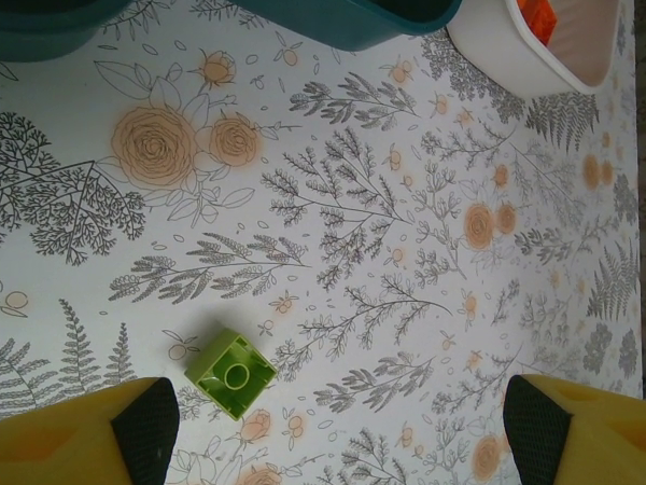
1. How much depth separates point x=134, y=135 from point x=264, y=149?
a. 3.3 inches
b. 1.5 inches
b. 1.5 inches
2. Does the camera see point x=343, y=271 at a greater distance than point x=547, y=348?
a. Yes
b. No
b. No
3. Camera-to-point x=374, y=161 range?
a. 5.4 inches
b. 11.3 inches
b. 11.3 inches
